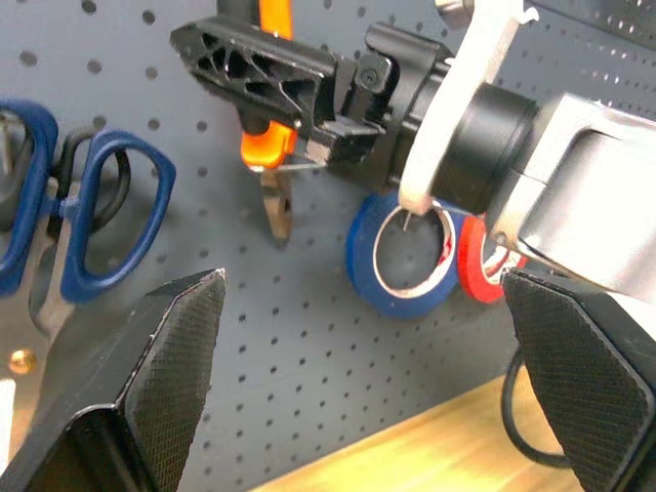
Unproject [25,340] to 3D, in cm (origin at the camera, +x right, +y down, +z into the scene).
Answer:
(-13.7, 4.3, 18.4)

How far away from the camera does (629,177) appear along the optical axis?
0.361 feet

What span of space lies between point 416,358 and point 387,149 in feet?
1.016

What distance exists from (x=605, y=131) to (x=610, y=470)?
9.0 cm

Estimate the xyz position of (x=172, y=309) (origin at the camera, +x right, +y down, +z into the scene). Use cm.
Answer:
(-2.9, 1.2, 7.6)

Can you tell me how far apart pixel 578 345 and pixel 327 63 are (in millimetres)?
107

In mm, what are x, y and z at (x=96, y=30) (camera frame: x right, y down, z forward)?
(-105, -101, 186)

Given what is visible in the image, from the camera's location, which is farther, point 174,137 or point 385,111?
point 174,137

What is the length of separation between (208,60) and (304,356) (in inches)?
9.46

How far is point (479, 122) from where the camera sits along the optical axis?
131 mm

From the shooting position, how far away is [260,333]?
0.291 meters

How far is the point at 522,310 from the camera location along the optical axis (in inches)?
3.82

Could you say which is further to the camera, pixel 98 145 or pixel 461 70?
pixel 98 145

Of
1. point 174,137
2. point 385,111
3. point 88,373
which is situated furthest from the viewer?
point 174,137

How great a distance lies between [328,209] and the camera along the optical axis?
285mm

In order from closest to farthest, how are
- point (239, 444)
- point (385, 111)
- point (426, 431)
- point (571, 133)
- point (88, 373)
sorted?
point (88, 373), point (571, 133), point (385, 111), point (239, 444), point (426, 431)

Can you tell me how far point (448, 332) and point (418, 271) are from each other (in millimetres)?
113

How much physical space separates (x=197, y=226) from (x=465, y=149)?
162mm

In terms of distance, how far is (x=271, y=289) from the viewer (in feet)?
0.927

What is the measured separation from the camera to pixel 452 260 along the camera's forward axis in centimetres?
34.5

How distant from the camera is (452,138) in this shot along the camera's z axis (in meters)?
0.134

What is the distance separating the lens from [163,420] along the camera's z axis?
0.224 ft
